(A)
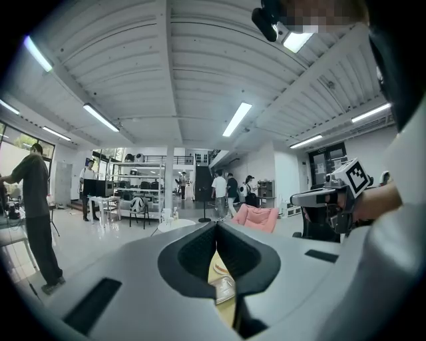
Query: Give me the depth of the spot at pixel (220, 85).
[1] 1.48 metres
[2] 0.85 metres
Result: [1]
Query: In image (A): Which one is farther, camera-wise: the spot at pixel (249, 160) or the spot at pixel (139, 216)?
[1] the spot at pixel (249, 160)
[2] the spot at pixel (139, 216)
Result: [1]
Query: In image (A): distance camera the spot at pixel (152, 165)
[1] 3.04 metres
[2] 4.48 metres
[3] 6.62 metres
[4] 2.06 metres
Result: [1]
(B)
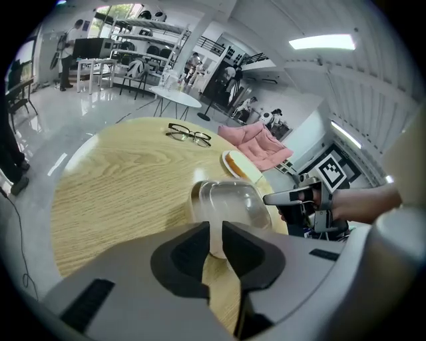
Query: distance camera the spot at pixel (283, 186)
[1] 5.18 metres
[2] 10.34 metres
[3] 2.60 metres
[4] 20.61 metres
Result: [3]
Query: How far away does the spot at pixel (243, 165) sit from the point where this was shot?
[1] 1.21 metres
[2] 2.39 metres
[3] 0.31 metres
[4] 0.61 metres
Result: [3]
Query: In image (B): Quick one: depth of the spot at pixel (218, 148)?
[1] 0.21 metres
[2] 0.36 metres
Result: [2]
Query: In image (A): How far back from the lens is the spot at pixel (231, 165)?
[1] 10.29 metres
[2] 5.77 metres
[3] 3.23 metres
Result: [2]
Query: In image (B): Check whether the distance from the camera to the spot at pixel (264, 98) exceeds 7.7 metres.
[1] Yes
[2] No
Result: [2]
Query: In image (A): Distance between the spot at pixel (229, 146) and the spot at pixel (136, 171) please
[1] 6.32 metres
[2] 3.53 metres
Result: [2]
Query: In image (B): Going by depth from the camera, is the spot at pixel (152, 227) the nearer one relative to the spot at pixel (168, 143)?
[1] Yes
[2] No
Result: [1]
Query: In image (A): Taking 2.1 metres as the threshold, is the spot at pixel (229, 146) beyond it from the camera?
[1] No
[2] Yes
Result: [2]
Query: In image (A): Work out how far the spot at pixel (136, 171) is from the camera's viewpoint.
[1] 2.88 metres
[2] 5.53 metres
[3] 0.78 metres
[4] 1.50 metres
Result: [1]
